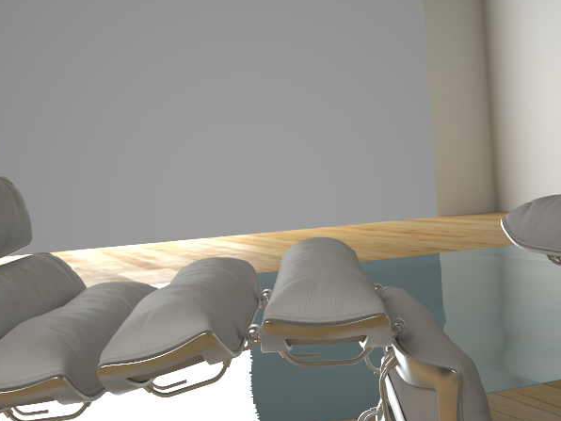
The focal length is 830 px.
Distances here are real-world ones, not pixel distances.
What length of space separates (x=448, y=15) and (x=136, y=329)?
289 inches

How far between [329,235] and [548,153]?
7.39 feet

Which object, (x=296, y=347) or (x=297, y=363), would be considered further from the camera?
(x=296, y=347)

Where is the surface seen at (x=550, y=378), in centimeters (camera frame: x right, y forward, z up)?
(60, 190, -37)

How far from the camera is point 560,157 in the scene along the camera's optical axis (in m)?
7.09

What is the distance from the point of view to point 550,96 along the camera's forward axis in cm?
714

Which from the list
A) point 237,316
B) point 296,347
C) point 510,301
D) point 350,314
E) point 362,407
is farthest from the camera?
point 510,301

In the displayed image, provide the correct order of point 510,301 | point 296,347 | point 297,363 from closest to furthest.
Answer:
point 297,363 < point 296,347 < point 510,301

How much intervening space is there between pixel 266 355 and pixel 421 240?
10.7ft

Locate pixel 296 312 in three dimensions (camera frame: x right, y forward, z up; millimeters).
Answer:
(16, 813, -98)

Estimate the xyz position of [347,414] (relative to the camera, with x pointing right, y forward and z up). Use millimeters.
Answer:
(134, 1703, -410)

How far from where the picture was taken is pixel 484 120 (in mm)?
7869

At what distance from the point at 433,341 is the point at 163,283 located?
3193mm

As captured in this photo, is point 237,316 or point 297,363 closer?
point 297,363

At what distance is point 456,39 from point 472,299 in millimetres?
5176

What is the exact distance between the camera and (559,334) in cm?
234

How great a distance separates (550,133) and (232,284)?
259 inches

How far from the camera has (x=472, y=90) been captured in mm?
7814

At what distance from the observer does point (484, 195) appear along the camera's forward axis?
788 cm

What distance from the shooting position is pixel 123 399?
75.4 inches

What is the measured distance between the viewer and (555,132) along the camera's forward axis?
7119 millimetres

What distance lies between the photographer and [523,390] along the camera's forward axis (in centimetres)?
181

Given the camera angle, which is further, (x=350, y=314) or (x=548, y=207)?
(x=548, y=207)
